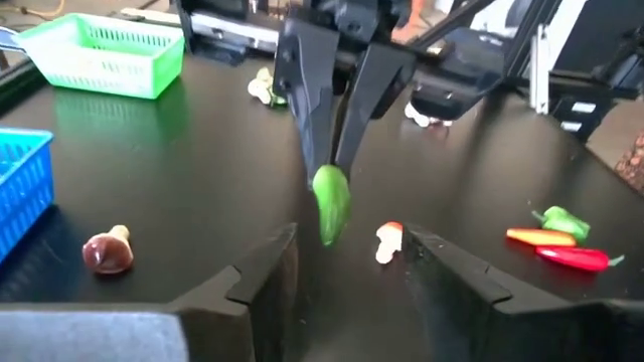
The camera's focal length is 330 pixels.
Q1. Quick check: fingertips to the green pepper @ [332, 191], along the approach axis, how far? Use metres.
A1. 0.04 m

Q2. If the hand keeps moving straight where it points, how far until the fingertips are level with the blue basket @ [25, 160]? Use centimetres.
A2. 11 cm

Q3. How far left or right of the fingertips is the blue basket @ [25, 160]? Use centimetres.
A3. 20 cm left

